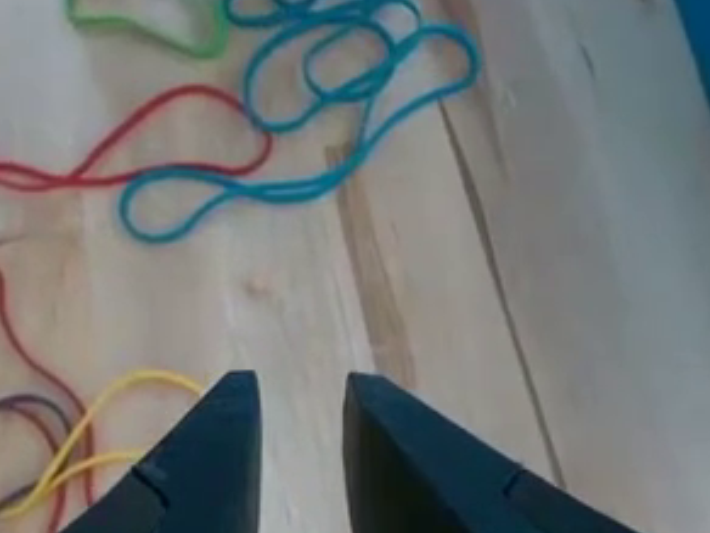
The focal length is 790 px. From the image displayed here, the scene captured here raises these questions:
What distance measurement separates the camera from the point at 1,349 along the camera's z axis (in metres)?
0.250

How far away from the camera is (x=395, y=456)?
3.31 inches

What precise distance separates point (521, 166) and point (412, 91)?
0.047 m

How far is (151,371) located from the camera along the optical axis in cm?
25.0

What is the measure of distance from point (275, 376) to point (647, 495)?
114 millimetres

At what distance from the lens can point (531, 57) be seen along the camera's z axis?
0.300m

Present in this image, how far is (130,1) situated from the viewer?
12.03 inches

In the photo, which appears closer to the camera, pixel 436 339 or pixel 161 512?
pixel 161 512

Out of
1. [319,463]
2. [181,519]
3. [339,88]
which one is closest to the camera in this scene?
[181,519]

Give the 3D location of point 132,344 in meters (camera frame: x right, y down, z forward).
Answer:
(-0.073, 0.025, 0.253)

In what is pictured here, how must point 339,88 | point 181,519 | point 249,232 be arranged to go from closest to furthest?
point 181,519, point 249,232, point 339,88

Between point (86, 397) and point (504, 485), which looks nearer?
point (504, 485)

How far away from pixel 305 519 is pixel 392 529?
0.157 metres

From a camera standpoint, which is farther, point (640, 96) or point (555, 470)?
point (640, 96)

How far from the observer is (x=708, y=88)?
11.54 inches

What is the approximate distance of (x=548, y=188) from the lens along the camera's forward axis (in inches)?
10.99

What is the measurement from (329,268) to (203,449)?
18.8 centimetres

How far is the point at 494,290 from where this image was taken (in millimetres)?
264

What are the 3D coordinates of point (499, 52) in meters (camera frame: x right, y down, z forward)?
(0.051, -0.078, 0.300)

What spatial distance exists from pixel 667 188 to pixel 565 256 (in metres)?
0.043

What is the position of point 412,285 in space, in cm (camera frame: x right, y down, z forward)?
(1.8, 0.6, 26.4)

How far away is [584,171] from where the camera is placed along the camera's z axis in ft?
0.925

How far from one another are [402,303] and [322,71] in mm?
94
